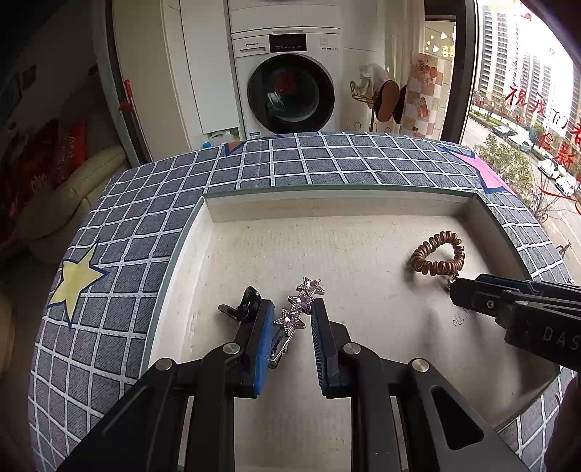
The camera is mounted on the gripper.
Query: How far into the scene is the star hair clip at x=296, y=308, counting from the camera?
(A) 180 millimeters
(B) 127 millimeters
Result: (B) 127 millimeters
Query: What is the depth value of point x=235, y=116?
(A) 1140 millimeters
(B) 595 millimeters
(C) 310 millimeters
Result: (A) 1140 millimeters
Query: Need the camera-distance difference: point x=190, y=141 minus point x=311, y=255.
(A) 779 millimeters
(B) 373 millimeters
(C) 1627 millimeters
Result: (A) 779 millimeters
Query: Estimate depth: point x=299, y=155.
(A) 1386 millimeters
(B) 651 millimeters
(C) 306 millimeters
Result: (C) 306 millimeters
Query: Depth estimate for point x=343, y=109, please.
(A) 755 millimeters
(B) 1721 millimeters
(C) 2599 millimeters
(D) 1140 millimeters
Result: (D) 1140 millimeters
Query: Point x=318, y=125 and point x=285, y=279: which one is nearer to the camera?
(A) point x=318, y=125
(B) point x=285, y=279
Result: (B) point x=285, y=279
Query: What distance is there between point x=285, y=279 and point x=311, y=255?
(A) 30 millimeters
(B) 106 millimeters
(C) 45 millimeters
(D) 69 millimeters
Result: (A) 30 millimeters
